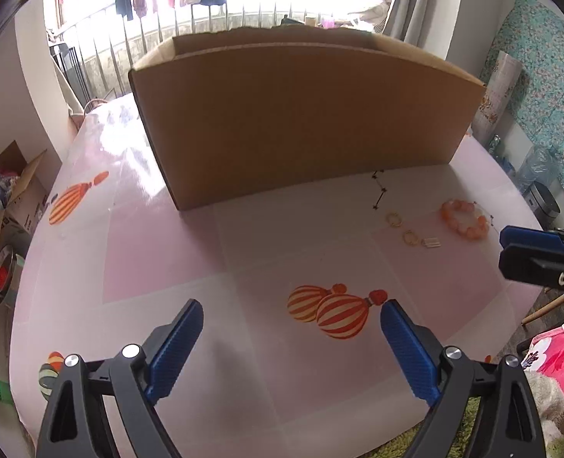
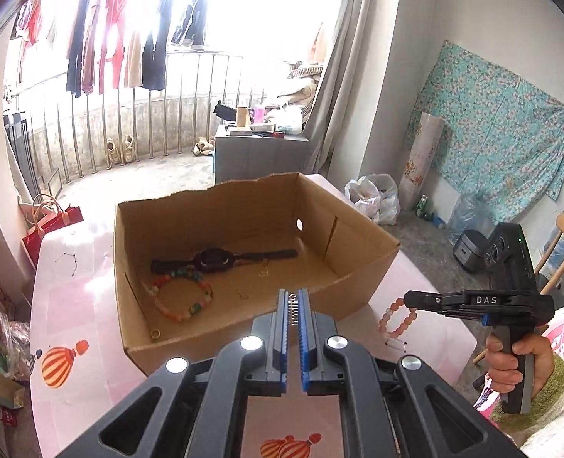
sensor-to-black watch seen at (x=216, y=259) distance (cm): 31.8
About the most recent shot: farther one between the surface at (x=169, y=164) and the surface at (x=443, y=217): surface at (x=169, y=164)
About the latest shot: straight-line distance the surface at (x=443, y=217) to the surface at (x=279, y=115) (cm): 136.8
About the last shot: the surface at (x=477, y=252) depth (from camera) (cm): 99.7
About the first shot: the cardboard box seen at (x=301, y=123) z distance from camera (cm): 13.3
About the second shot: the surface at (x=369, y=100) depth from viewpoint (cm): 122.5
